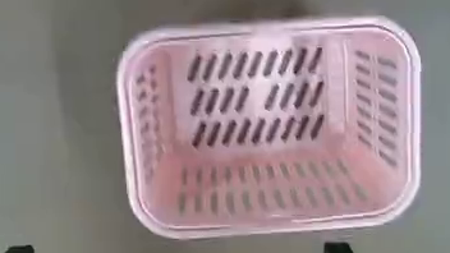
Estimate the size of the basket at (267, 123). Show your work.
Actual span: about 27.6 cm
Edge pixels: (122, 136), (419, 118)
Apparent span = sqrt((419 - 122)^2 + (136 - 118)^2) = 298 px
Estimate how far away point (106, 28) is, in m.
0.592
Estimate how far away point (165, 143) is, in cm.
59.3
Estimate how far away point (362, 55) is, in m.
0.563
